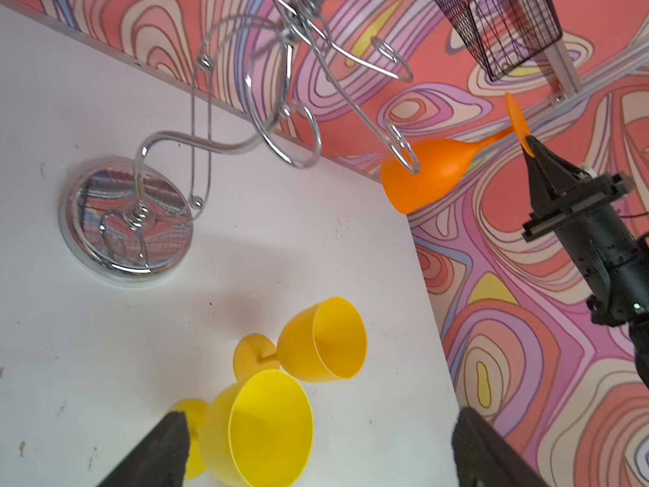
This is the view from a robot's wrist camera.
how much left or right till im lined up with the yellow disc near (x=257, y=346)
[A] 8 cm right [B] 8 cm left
B

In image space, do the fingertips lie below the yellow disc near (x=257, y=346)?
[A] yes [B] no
A

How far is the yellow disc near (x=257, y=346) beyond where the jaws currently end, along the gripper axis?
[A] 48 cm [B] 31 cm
B

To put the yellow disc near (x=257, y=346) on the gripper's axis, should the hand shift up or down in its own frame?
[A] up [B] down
B

